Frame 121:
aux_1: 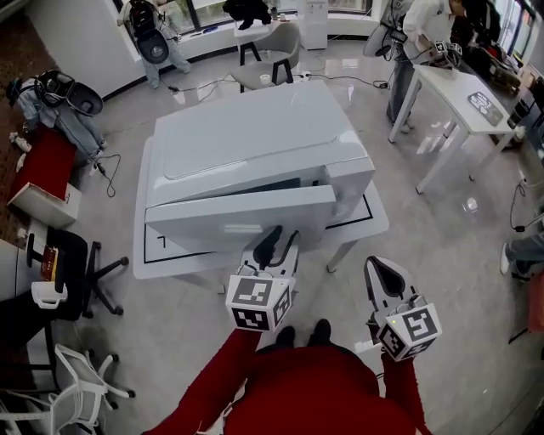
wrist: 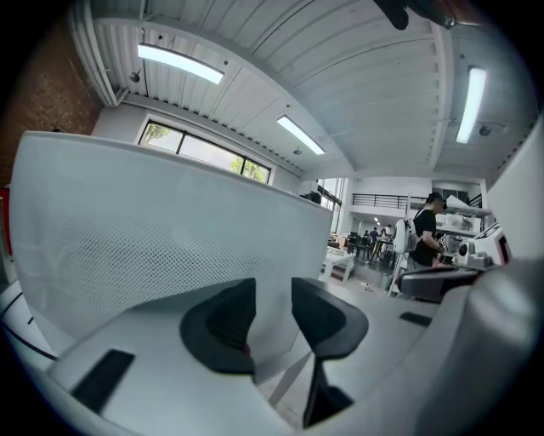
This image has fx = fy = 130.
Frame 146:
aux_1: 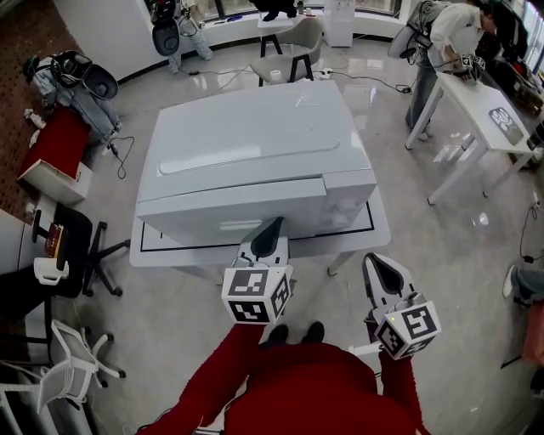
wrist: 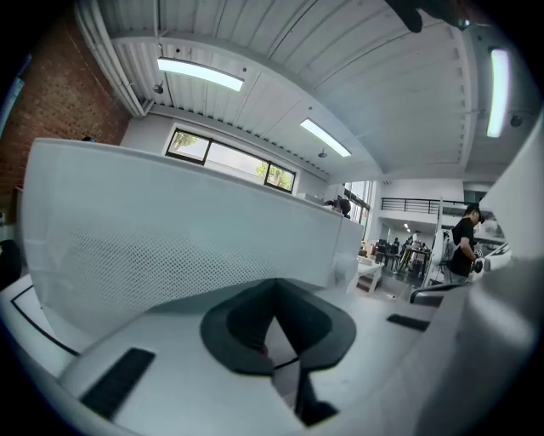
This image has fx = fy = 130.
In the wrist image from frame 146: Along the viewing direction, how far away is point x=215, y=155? Estimated at 2.77 meters.
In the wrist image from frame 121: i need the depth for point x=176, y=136 Somewhere near 2.19 meters.
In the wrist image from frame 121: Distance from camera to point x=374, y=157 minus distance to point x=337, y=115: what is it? Around 0.75 meters, I think.
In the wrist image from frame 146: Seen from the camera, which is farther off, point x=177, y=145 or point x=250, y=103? That would be point x=177, y=145.
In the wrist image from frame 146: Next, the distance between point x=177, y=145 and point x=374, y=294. My estimate is 5.30 meters.
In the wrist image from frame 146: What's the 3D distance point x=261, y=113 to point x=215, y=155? Looks like 1.47 meters.
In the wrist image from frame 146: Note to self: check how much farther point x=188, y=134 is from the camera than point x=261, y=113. 0.36 meters farther.
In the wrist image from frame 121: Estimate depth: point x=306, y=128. Point x=306, y=128 sits about 2.19 meters away.
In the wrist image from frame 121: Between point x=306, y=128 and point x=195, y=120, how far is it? They're about 2.33 meters apart.
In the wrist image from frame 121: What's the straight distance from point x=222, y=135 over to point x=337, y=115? Roughly 2.45 meters in a straight line.
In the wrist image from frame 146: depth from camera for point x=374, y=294 I'd say 1.92 meters.
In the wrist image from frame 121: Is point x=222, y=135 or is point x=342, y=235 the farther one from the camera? Point x=342, y=235 is deeper.
